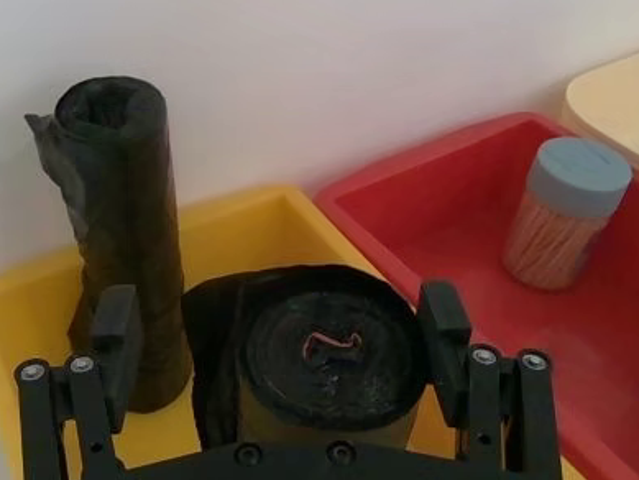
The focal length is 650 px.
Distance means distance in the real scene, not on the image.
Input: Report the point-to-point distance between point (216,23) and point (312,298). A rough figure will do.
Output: 16 cm
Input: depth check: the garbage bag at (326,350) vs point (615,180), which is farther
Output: Point (615,180)
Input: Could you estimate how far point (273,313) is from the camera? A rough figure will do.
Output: 17 cm
